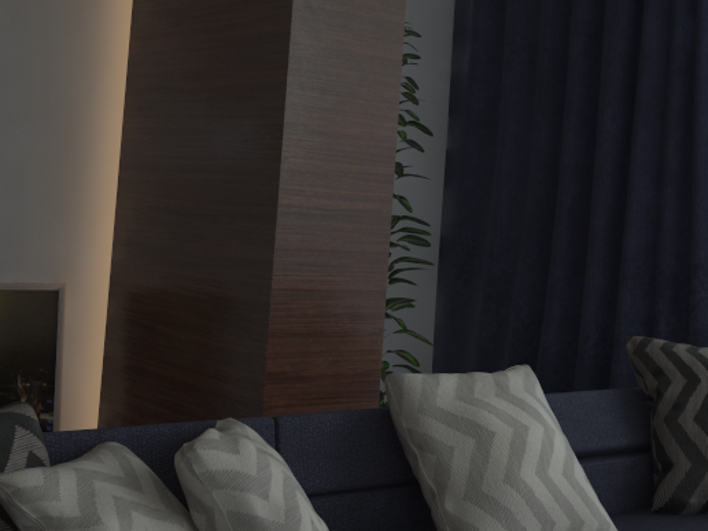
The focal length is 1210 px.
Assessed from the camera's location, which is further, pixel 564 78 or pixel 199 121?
pixel 564 78

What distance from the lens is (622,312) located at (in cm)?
465

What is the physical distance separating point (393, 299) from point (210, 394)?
909 mm

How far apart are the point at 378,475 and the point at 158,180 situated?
1871 millimetres

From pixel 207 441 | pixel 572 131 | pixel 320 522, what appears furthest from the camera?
pixel 572 131

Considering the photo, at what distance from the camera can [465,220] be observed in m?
5.39

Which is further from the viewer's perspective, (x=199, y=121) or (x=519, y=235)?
(x=519, y=235)

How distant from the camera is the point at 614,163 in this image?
4.73 m

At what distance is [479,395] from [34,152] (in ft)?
7.59

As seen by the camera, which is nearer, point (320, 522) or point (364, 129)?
point (320, 522)

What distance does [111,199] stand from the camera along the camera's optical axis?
4.64m

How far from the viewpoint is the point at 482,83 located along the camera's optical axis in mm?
5319

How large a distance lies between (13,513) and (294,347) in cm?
186

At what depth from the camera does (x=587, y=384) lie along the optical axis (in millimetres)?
4805

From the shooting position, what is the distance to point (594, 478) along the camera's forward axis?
10.4ft

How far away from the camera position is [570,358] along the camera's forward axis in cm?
496

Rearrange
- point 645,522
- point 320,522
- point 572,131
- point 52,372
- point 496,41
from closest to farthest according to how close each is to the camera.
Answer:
point 320,522
point 645,522
point 52,372
point 572,131
point 496,41

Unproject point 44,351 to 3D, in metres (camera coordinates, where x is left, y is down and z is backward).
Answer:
(1.12, 0.31, -4.51)

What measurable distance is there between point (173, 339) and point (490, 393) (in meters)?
1.65

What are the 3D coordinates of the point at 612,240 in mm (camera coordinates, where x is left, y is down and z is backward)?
(-1021, -97, -4766)

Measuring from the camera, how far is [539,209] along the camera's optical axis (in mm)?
5044

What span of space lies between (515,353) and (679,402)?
1.86 metres

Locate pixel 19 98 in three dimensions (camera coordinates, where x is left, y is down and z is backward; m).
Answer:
(1.20, -0.60, -4.38)
